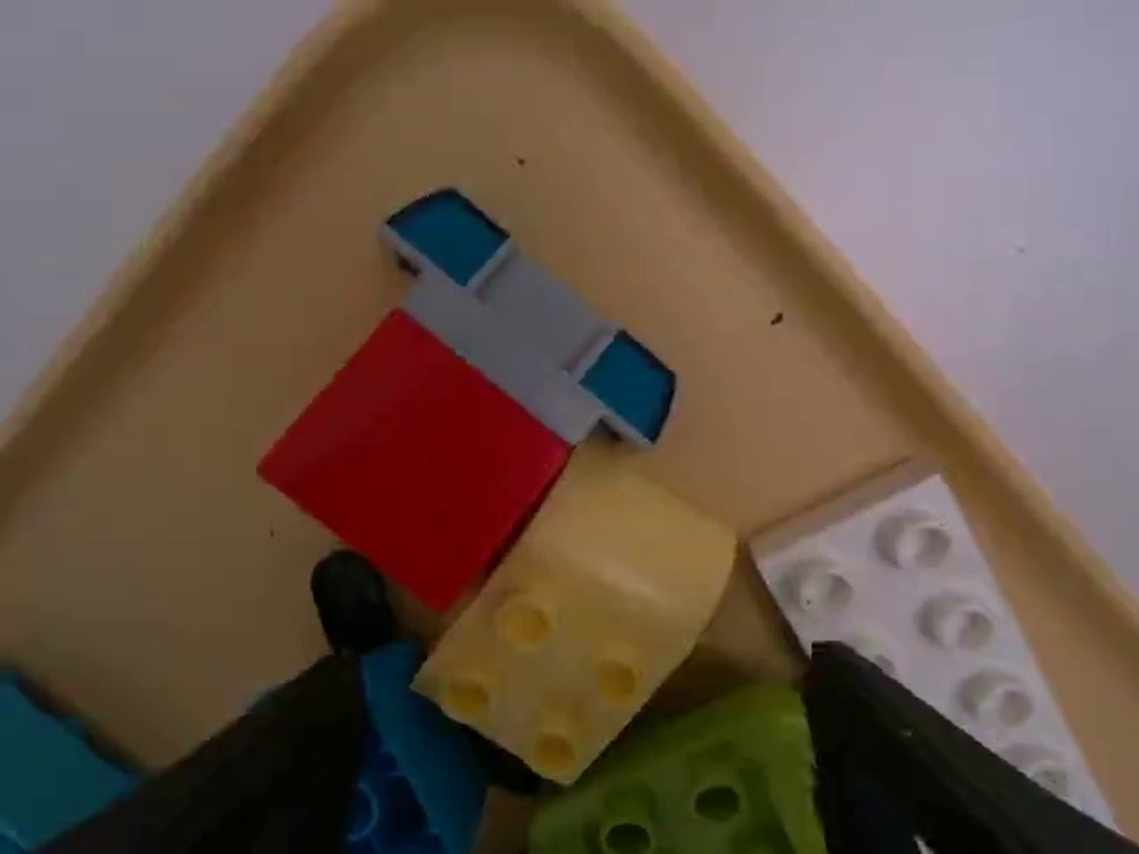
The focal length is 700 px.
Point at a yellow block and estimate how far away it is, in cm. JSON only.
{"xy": [595, 595], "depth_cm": 10.5}
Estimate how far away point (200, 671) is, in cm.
13.8
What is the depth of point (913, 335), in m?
0.112
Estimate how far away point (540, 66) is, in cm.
10.3
